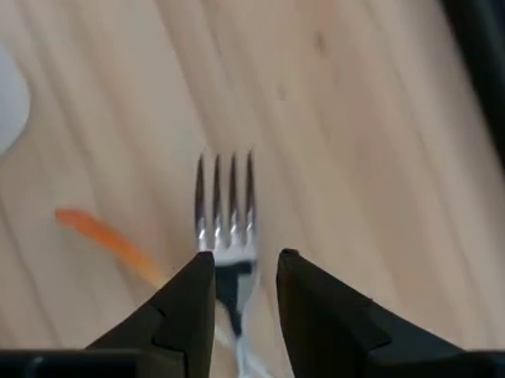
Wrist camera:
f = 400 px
Operator: Looking at the image, is the orange handle @ (106, 239) situated on the gripper's left or right?
a. left
b. right
Robot: a
Operator: What is the depth gap between the gripper fingertips and the orange handle @ (106, 239), along the approach direction only?
a. 4.2 inches
b. 2.5 inches
Robot: b
Operator: How far the fingers are from the silver-headed fork @ (227, 241)?
a. 2.6 inches
b. 5.3 inches
Robot: a
